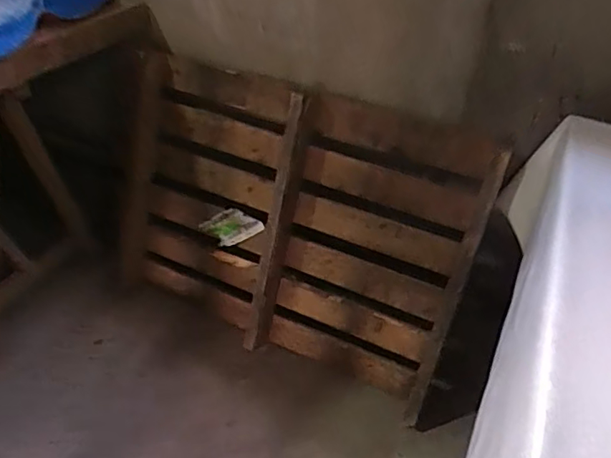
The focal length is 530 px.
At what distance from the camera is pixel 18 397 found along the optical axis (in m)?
1.303

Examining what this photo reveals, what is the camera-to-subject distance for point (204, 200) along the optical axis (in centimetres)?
147.6

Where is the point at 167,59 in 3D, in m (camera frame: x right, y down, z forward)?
(-0.364, -0.446, 1.401)

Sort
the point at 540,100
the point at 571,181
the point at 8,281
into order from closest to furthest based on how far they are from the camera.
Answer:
the point at 571,181 → the point at 540,100 → the point at 8,281

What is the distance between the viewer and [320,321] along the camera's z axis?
143.7 centimetres

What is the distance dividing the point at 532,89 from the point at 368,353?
760 mm

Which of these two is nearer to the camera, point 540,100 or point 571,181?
point 571,181

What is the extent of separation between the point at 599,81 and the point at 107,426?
131.0 cm

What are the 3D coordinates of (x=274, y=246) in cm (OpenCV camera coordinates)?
(-8.1, 4.6, 140.1)

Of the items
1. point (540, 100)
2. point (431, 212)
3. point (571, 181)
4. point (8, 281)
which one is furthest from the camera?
point (8, 281)

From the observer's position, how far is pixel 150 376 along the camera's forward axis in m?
1.364

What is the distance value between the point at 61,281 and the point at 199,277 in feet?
1.380

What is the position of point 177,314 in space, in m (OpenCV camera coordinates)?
(-0.372, 0.250, 1.553)

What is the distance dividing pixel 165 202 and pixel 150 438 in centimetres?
64.4

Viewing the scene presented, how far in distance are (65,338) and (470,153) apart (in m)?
1.179

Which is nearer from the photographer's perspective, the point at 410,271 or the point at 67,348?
the point at 410,271

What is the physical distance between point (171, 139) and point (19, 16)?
0.468 metres

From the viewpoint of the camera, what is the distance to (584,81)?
1020 millimetres

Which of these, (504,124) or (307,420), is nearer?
(504,124)

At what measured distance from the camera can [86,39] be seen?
1228 millimetres

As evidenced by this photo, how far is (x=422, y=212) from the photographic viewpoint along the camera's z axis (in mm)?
1242

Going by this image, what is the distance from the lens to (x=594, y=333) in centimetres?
60.1

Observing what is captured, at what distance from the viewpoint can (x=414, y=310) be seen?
4.316ft
